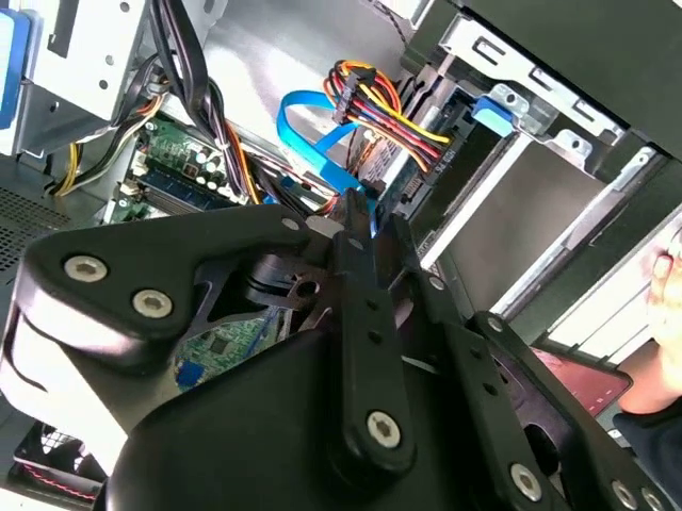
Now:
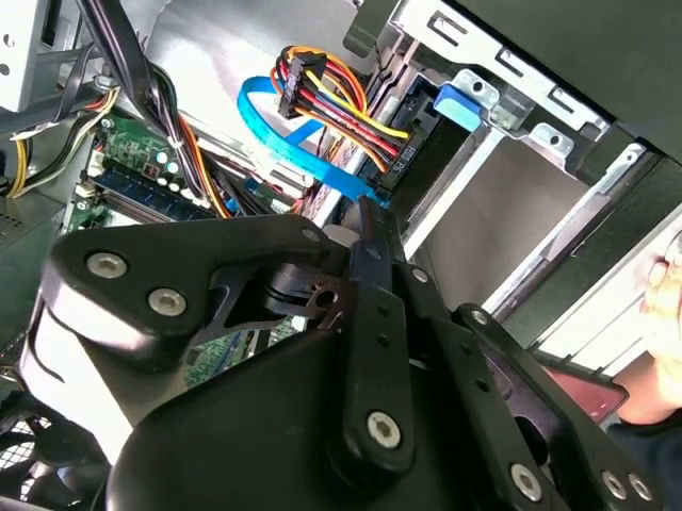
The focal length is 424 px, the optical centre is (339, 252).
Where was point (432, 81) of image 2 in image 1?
[470, 93]
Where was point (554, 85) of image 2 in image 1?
[578, 98]
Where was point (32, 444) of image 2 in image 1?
hidden
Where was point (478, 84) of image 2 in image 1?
[511, 96]
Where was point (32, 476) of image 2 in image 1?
[81, 455]
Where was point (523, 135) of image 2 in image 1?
[548, 140]
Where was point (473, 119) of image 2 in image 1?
[506, 126]
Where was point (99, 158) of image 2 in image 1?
[141, 158]
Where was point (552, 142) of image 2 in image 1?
[573, 145]
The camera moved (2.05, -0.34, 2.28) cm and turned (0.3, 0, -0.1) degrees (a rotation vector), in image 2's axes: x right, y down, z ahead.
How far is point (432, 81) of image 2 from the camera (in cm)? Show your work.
In image 1: (470, 93)
Lens distortion: small
Corrected for the turn = (470, 93) rotated by (-0.3, 0, 0.1) degrees = (470, 96)
Disparity in x = 470 − 432 = 38 px
Pixels from centre = 470 − 339 = 131 px
Depth = (focal length × move right − pixels from centre × move ahead) / disparity = (424 × 2.05 − 131 × 2.28) / 38 = (869.2 − 298.68) / 38 = 570.52 / 38 = 15.0 cm
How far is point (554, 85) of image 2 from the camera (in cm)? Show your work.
In image 1: (578, 98)
Lens distortion: small
Corrected for the turn = (578, 98) rotated by (-0.3, 0, 0.1) degrees = (578, 101)
Disparity in x = 578 − 554 = 24 px
Pixels from centre = 578 − 339 = 239 px
Depth = (focal length × move right − pixels from centre × move ahead) / disparity = (424 × 2.05 − 239 × 2.28) / 24 = (869.2 − 544.92) / 24 = 324.28 / 24 = 13.5 cm
